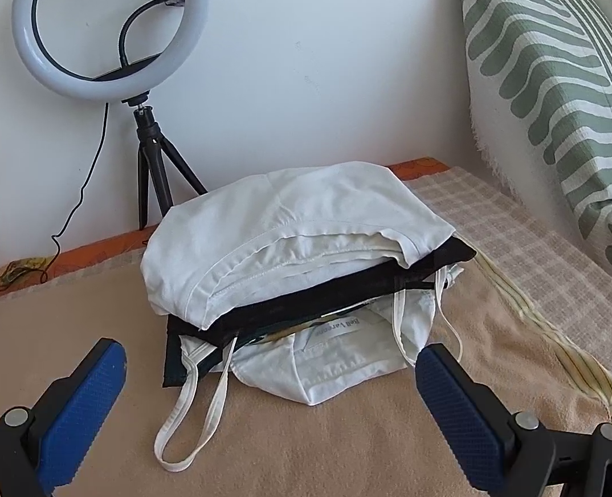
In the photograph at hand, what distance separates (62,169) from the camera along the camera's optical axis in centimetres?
42.8

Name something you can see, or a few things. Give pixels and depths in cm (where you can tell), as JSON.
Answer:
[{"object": "tripod", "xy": [113, 4], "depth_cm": 33.3}, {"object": "green-striped cushion", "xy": [563, 84]}]

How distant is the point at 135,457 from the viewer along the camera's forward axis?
0.217 m

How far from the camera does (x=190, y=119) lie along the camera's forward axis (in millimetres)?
468

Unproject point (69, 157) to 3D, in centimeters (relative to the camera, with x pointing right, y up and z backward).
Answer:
(-34.9, 13.6, -42.4)

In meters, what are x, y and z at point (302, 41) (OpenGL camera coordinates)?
(0.002, 0.309, -0.462)

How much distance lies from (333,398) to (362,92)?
47.4 cm

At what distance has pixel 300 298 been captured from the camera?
0.923ft

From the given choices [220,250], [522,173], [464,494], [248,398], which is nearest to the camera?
[464,494]

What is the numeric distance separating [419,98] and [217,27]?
0.370 meters

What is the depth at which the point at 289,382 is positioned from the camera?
0.828 ft

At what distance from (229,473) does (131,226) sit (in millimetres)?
436

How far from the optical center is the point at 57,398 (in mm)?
66

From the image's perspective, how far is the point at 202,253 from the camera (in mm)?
289

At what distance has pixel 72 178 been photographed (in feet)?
1.448

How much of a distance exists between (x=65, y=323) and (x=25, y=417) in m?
0.370

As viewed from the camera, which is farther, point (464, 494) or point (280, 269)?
point (280, 269)

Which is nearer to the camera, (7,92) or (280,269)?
(280,269)
